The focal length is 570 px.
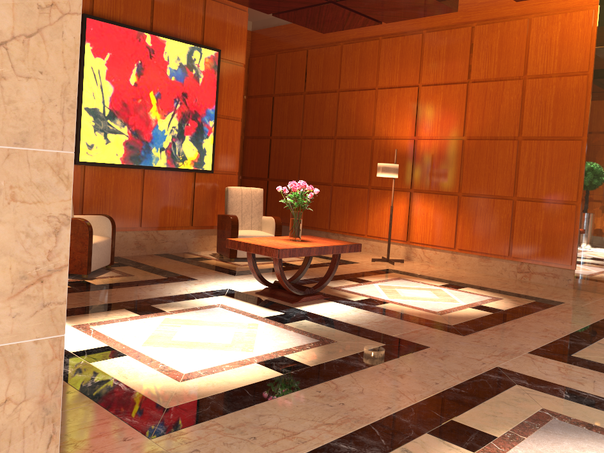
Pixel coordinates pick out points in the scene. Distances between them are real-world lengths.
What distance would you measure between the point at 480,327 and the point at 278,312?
1705 millimetres

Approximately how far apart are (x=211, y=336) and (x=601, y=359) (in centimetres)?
280

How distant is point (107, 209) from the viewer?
22.9 feet

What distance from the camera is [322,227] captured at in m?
9.87

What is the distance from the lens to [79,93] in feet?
21.3

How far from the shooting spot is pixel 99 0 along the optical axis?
6.58 meters

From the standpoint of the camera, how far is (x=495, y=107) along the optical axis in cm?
767

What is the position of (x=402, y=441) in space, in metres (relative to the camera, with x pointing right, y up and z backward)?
(0.46, -0.97, -2.62)

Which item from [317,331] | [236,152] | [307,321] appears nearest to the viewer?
[317,331]

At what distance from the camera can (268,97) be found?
1076 cm

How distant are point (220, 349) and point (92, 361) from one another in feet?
2.62

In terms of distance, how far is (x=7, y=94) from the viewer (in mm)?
1658

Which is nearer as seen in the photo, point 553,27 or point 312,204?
point 553,27

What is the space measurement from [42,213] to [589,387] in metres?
3.27

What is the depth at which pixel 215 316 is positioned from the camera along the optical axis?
15.0 feet

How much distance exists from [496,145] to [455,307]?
3075mm

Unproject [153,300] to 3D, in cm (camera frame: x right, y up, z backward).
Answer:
(-130, -64, -497)

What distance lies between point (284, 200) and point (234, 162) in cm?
300

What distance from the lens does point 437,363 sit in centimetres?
376

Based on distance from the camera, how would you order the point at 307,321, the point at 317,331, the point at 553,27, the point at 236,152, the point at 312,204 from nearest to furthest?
the point at 317,331 → the point at 307,321 → the point at 553,27 → the point at 236,152 → the point at 312,204

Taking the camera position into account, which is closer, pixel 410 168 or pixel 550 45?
pixel 550 45

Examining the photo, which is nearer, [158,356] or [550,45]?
[158,356]

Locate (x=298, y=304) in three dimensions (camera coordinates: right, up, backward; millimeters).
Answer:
(-29, -711, -5214)
